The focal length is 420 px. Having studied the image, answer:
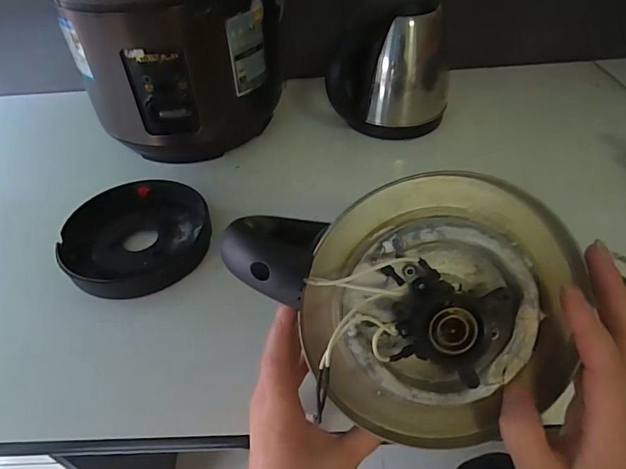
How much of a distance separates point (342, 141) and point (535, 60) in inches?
15.51

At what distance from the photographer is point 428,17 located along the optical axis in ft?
1.714

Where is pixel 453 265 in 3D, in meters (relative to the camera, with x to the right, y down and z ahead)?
(0.077, 0.017, 0.235)

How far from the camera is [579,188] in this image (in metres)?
0.543

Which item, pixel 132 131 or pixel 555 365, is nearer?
pixel 555 365

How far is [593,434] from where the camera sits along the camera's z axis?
20.9 centimetres

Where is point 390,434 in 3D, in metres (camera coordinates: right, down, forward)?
(0.045, 0.117, 0.248)

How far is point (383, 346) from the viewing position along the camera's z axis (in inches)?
9.48

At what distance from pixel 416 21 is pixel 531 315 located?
0.421m

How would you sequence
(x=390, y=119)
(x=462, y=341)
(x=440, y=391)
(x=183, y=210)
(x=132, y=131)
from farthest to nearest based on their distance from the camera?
(x=390, y=119) → (x=132, y=131) → (x=183, y=210) → (x=440, y=391) → (x=462, y=341)

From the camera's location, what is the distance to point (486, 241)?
0.738 ft

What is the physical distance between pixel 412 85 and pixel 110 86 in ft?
1.247

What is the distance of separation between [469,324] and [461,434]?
3.03 inches

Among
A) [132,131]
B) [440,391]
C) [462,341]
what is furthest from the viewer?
[132,131]

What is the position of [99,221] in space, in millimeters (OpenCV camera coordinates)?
(-239, -15, 463)

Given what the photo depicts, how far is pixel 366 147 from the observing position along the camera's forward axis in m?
0.637

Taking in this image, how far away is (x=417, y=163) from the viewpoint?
2.077 ft

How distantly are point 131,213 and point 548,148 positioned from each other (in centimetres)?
56.0

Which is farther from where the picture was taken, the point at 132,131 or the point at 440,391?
the point at 132,131

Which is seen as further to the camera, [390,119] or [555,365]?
[390,119]

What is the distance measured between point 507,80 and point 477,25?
0.116 metres

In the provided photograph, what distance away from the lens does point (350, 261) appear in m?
0.238

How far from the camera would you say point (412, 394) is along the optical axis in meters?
0.237
